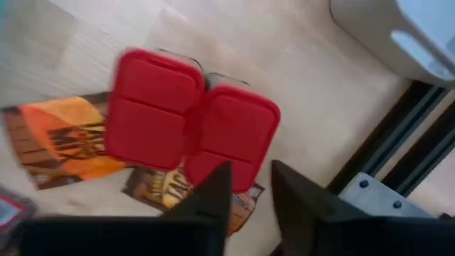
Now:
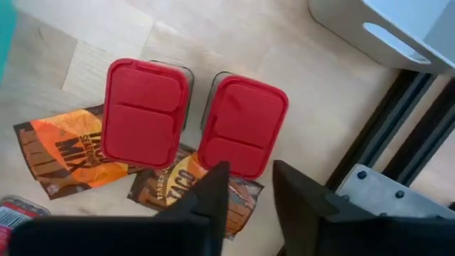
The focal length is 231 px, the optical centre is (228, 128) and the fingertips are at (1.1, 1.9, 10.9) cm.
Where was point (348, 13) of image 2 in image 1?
[377, 17]
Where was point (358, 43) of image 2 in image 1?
[378, 50]
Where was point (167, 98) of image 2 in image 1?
[180, 97]
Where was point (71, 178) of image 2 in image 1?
[62, 169]
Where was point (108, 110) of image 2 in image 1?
[113, 105]
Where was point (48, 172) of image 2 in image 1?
[37, 161]
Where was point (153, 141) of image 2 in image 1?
[161, 143]
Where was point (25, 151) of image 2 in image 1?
[12, 137]
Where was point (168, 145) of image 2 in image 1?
[178, 147]
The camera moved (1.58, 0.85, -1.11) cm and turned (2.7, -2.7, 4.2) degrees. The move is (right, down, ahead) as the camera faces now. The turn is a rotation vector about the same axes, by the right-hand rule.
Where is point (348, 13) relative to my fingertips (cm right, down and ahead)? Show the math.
Same point in image 1: (377, 17)
Lens distortion: small
Without the rotation = (377, 17) rotated by (-2.7, 2.7, -4.2) degrees = (381, 16)
Parallax in x = 381 - 348 = 33 px
Pixels from centre = 381 - 228 = 153 px
Depth = (focal length × move right - pixels from centre × move ahead) / parallax = (231 × 1.58 - 153 × (-1.11)) / 33 = (364.98 - (-169.83)) / 33 = 534.81 / 33 = 16.2 cm
Right of the camera ≈ 8.5 cm
Down from the camera ≈ -8.2 cm
From the fingertips = (right, down, depth) - fingertips = (8.5, -8.2, 16.2) - (1.1, 1.9, 10.9) = (7.4, -10.1, 5.3) cm
Between the fingers? no
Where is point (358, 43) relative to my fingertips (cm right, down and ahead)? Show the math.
Same point in image 1: (378, 50)
Lens distortion: small
Without the rotation = (378, 50) rotated by (-2.7, 2.7, -4.2) degrees = (385, 48)
Parallax in x = 385 - 358 = 27 px
Pixels from centre = 385 - 228 = 157 px
Depth = (focal length × move right - pixels from centre × move ahead) / parallax = (231 × 1.58 - 157 × (-1.11)) / 27 = (364.98 - (-174.27)) / 27 = 539.25 / 27 = 20.0 cm
Right of the camera ≈ 11.4 cm
Down from the camera ≈ -7.5 cm
From the fingertips = (right, down, depth) - fingertips = (11.4, -7.5, 20.0) - (1.1, 1.9, 10.9) = (10.3, -9.4, 9.1) cm
Between the fingers? no
